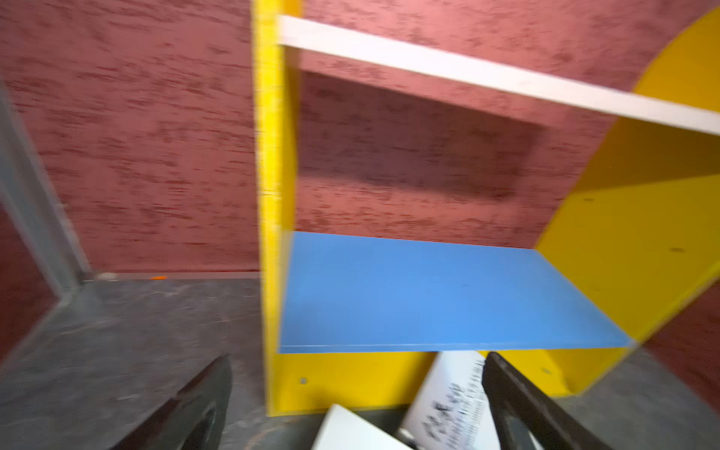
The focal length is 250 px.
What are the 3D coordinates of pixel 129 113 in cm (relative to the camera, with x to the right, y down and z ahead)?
(-33.1, -14.9, 36.7)

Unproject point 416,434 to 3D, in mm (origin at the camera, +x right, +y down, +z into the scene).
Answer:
(73, 242, 308)

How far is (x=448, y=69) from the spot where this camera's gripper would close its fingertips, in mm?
155

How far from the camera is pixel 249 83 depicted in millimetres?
372

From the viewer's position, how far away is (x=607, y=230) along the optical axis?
39.7cm

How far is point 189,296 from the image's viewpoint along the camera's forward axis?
460 millimetres

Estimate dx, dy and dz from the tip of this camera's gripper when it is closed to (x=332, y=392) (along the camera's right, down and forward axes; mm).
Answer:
(-37, 178, 270)

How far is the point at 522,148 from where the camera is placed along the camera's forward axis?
52.7 centimetres

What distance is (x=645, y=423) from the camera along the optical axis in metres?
0.419

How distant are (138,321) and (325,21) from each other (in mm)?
516

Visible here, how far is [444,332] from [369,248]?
6.56 inches

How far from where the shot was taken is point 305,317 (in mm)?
298

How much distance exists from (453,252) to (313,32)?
40.9 cm

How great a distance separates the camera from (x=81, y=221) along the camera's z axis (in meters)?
0.434

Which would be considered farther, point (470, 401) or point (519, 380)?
point (470, 401)

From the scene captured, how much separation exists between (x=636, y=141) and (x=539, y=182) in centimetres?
21.9

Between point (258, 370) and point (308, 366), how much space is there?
2.92 inches

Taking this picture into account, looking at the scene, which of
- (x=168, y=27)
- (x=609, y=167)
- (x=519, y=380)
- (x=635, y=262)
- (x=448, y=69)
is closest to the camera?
(x=519, y=380)

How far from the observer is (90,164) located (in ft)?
1.287

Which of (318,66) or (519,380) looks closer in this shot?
(519,380)

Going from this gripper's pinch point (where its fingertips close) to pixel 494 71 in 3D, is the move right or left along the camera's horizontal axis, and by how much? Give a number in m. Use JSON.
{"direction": "right", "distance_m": 0.082}

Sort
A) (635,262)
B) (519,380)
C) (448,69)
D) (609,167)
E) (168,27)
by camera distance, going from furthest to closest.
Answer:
(609,167) > (635,262) > (168,27) > (448,69) > (519,380)

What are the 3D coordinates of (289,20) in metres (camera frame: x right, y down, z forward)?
(-0.035, -0.097, 0.129)

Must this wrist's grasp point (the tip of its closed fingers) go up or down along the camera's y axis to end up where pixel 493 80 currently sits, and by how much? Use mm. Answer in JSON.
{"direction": "up", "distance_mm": 132}

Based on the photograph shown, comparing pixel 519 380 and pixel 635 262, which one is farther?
pixel 635 262

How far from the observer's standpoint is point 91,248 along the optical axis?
460mm

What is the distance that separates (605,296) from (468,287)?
21.6cm
